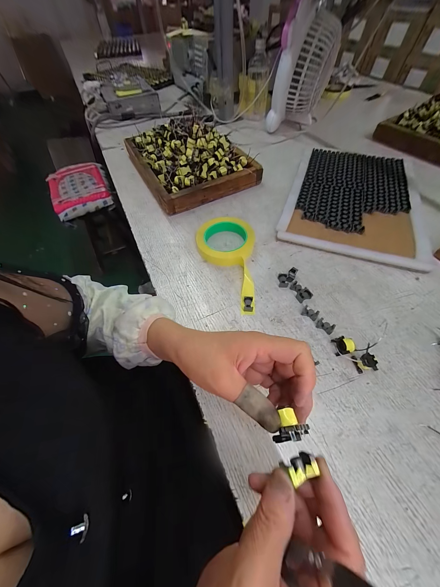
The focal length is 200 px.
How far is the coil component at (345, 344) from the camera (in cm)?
27.6
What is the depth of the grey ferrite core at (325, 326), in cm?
29.9
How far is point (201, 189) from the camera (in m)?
0.474
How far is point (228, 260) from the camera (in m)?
0.344
